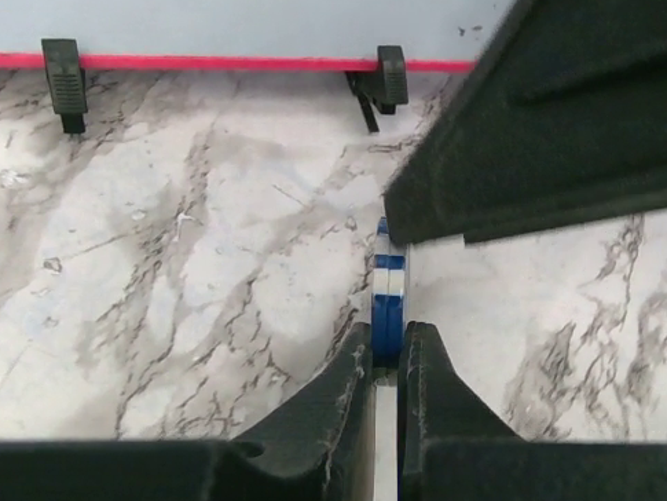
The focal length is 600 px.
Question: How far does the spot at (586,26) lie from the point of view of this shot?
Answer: Roughly 4.1 inches from the viewpoint.

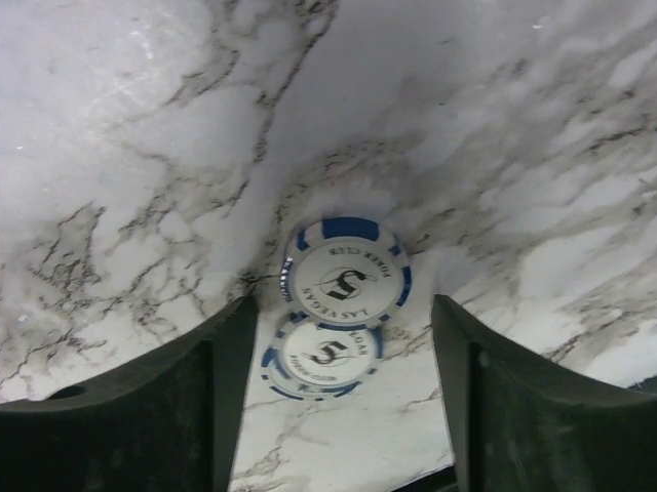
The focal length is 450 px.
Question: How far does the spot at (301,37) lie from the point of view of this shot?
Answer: Roughly 3.9 inches from the viewpoint.

